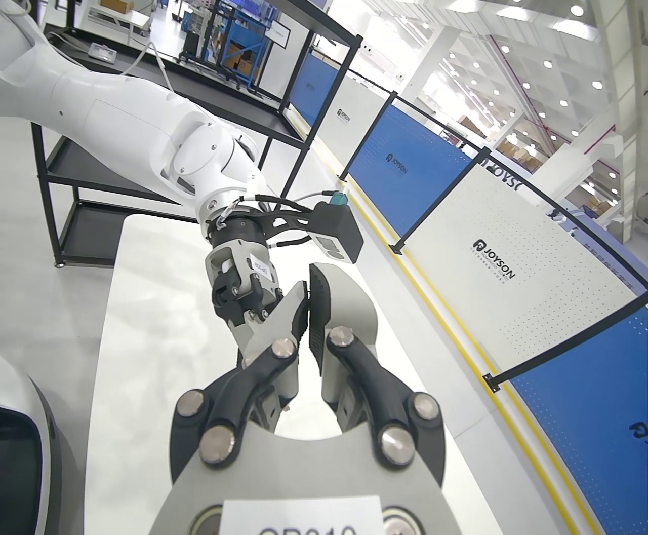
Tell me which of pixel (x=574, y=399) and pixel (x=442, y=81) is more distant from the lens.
pixel (x=442, y=81)
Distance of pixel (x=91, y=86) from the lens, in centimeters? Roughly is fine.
24
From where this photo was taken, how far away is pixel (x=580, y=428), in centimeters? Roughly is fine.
113
